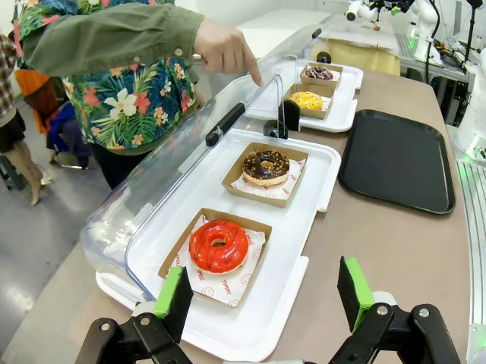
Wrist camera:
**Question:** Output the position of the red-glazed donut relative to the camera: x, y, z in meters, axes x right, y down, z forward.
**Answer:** -0.040, 0.094, 0.435

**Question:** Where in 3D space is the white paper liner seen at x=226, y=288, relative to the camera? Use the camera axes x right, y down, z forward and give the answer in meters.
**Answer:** -0.024, 0.153, 0.392

